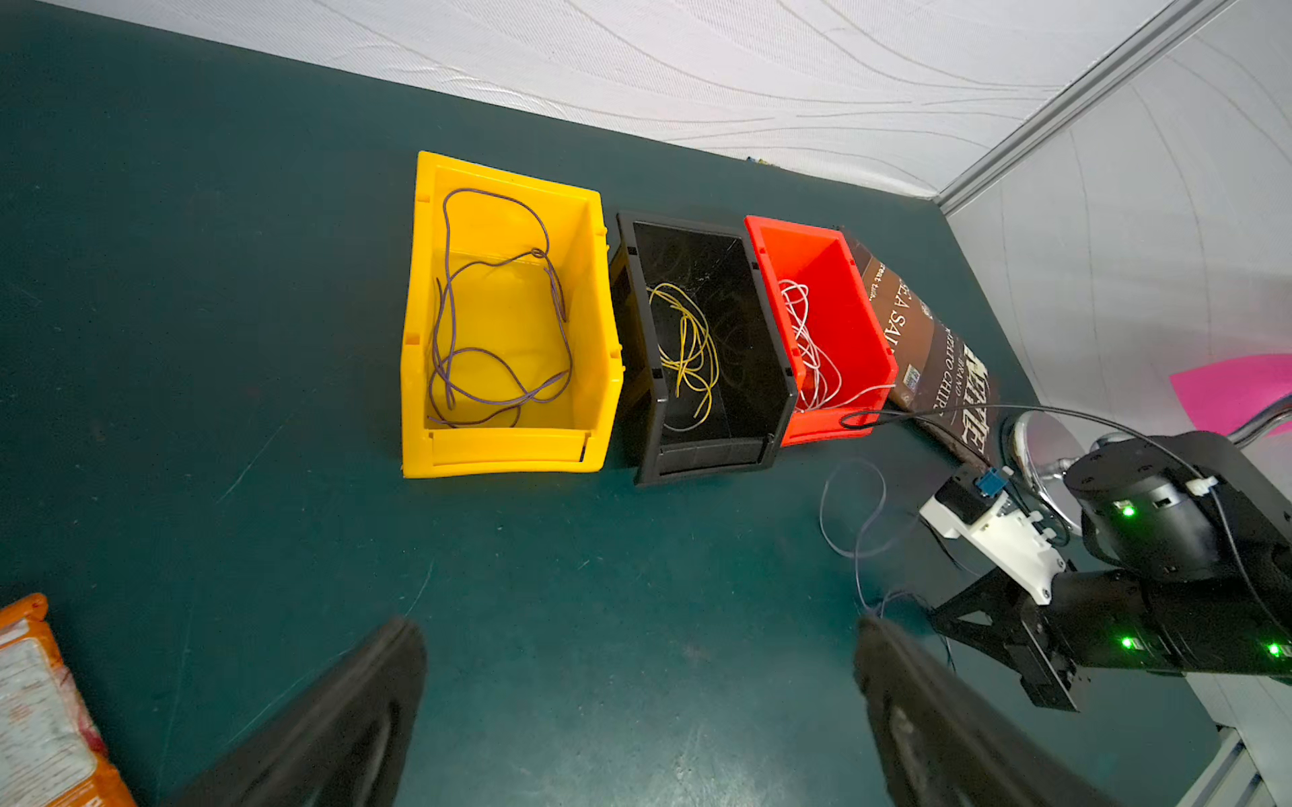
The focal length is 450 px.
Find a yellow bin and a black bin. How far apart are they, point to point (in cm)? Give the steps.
Yellow bin: pixel (558, 438), depth ≈ 28.1 cm
Black bin: pixel (693, 256), depth ≈ 38.3 cm
Offset across the image ≈ 16.5 cm
Depth offset = 38.3 - 28.1 = 10.2 cm
Total distance = √(offset across the image² + depth offset²) = √(16.5² + 10.2²) = 19.4 cm
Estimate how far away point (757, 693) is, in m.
0.316
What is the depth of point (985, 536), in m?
0.327
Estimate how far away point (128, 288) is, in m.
0.258
